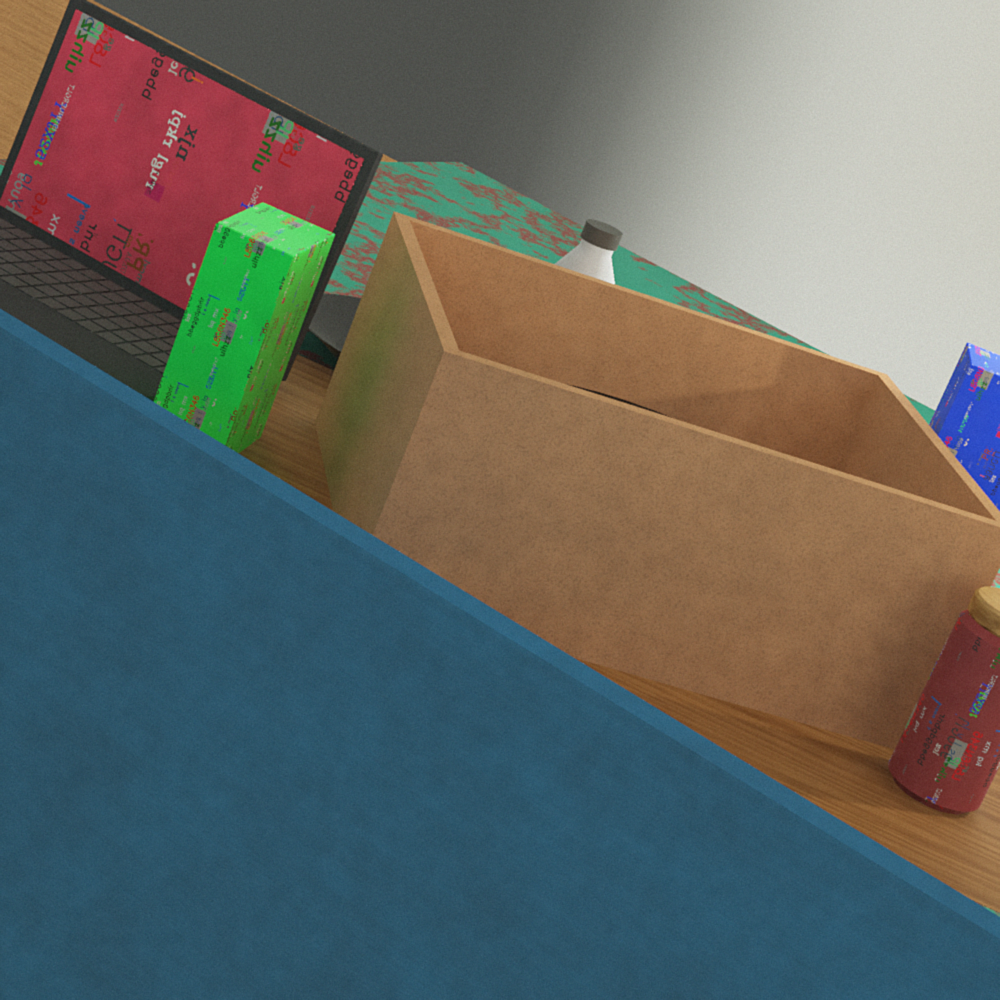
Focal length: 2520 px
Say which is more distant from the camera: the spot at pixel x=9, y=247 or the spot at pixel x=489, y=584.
the spot at pixel x=9, y=247

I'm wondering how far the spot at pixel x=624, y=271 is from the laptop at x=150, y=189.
about 0.84 meters

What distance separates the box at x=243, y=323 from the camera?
about 1.66 meters

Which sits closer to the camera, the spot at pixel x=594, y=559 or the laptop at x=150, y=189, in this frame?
the spot at pixel x=594, y=559

